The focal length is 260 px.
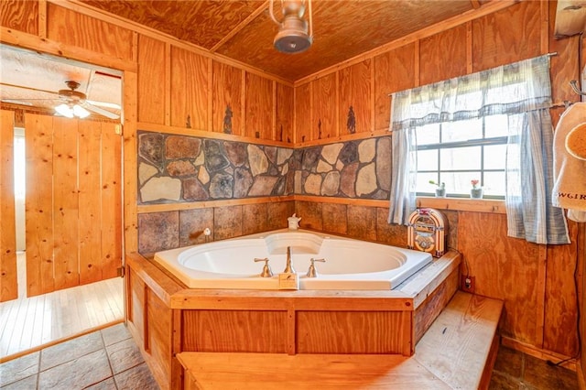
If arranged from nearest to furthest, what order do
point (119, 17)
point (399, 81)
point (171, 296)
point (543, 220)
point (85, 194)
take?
point (171, 296) < point (543, 220) < point (119, 17) < point (399, 81) < point (85, 194)

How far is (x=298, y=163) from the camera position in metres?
3.54

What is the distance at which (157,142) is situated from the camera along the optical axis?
2.42 metres

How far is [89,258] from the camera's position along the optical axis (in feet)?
10.7

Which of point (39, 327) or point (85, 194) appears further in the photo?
point (85, 194)

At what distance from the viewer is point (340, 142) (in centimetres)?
305

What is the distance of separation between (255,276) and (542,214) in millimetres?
1993

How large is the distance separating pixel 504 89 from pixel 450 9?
0.77m

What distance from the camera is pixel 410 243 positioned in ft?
7.80

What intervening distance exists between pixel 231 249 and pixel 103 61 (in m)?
1.90

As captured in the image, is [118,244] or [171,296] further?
[118,244]

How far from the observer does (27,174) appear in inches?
112

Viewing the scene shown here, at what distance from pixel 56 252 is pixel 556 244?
186 inches

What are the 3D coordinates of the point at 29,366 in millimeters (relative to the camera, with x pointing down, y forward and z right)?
(1166, 1790, -1788)

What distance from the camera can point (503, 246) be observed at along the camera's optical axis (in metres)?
2.06

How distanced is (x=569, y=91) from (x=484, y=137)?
54 centimetres

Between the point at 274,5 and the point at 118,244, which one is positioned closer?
the point at 274,5

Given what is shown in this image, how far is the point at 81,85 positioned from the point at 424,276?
412cm

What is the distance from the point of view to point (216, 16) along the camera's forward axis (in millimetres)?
2172

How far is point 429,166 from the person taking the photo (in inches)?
98.9

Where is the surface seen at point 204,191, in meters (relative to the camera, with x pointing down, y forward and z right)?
(-0.03, 2.72, -0.91)

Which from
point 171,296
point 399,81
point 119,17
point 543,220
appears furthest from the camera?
point 399,81

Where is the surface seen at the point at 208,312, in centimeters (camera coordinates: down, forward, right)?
(67, 151, -48)
